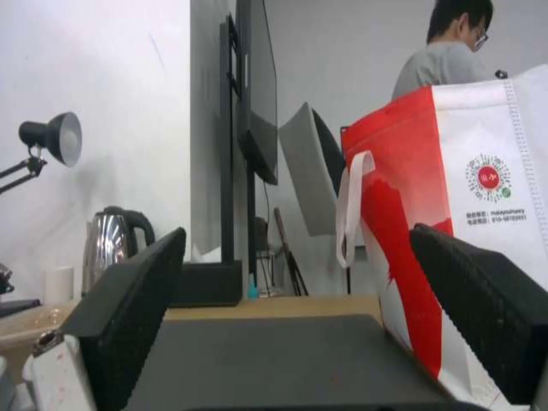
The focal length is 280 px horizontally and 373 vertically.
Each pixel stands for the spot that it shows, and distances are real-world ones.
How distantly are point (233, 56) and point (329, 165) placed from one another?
91.6cm

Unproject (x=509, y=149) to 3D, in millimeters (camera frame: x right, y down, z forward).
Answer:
(289, -54, 341)

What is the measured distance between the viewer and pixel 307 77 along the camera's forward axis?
10.383 feet

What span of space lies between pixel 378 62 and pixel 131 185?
2.916m

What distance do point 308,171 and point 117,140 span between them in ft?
4.129

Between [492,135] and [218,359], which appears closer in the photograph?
[492,135]

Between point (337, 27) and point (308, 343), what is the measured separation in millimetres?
3223

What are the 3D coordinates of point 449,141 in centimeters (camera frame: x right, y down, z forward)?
(22.3, -6.4, 35.5)

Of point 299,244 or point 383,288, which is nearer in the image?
point 383,288

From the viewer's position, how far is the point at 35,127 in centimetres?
78.3

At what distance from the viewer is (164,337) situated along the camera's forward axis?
567mm

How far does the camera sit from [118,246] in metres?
0.858

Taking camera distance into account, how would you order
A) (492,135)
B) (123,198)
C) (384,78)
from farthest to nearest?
1. (384,78)
2. (123,198)
3. (492,135)

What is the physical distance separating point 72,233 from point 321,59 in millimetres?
2836

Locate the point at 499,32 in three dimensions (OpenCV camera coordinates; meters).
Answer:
(2.402, -1.419, 2.970)

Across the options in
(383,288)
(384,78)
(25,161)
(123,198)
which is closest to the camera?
(383,288)

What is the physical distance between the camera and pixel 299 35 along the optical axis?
3.195 metres

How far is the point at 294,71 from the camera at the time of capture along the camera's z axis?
125.20 inches

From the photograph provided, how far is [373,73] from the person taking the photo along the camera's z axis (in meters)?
3.093

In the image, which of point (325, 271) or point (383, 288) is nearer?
point (383, 288)

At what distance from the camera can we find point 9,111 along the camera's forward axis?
1.026 m

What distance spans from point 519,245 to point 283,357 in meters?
0.344

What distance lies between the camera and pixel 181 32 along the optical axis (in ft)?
3.208
